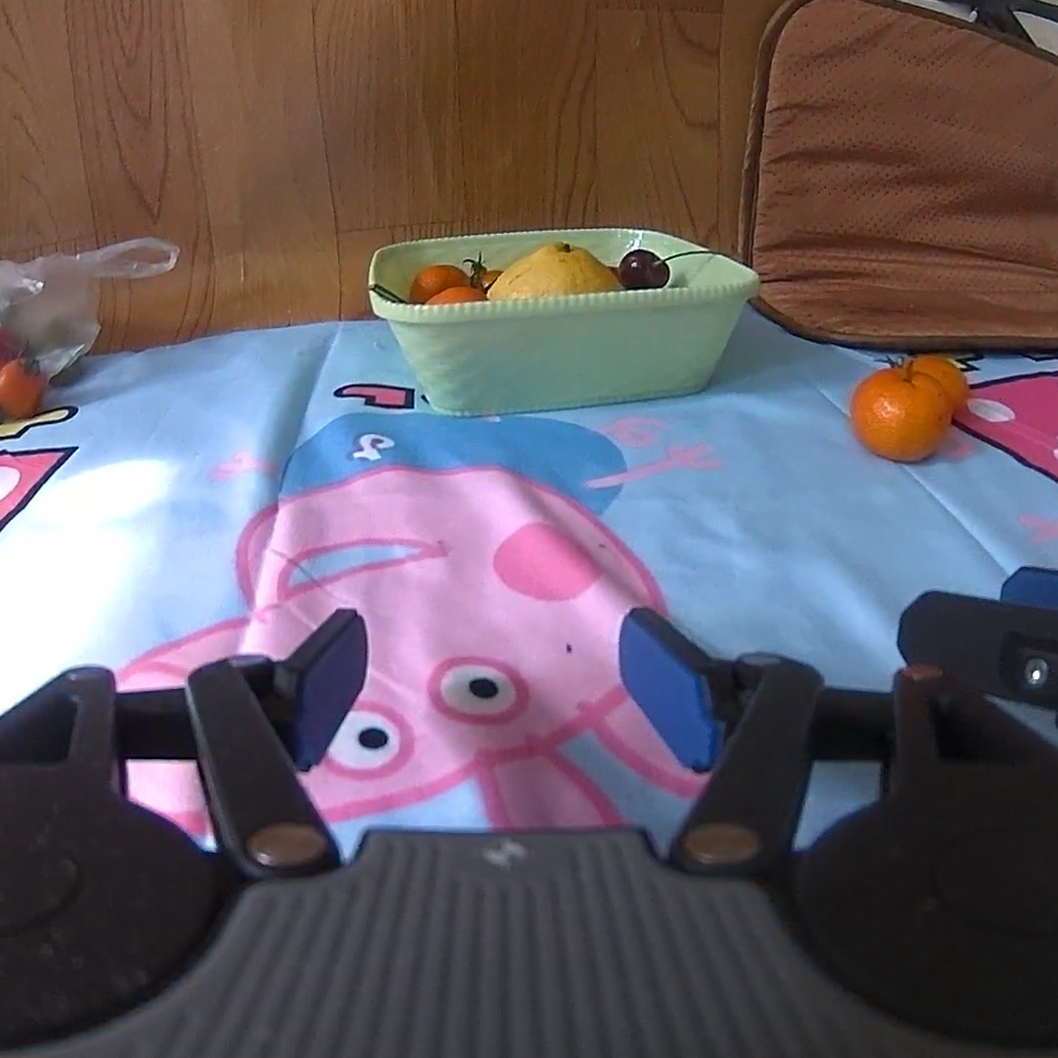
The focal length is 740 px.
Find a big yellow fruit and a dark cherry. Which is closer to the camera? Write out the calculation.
Big yellow fruit: pixel (555, 268), depth ≈ 30.5 cm
Dark cherry: pixel (643, 268), depth ≈ 35.7 cm
Comparison: 30.5 < 35.7
Closer to the camera: big yellow fruit
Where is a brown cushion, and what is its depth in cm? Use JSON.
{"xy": [929, 180], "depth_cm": 45.4}
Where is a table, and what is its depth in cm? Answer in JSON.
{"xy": [763, 525], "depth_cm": 22.3}
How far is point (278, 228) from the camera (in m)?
0.453
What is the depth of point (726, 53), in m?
0.421
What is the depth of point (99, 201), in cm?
42.9
